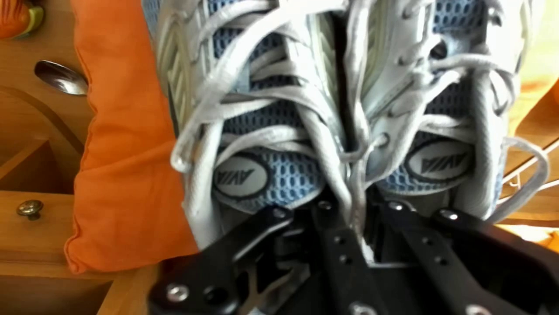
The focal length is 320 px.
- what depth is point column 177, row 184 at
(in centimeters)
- 23.3 cm.
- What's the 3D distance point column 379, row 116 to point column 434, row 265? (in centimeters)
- 5.8 cm.
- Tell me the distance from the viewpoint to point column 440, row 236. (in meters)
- 0.100 m.
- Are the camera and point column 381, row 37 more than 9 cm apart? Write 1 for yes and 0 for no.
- 1
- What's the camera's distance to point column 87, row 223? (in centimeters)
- 26.5 cm.
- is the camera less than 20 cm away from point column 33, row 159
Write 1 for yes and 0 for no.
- 0
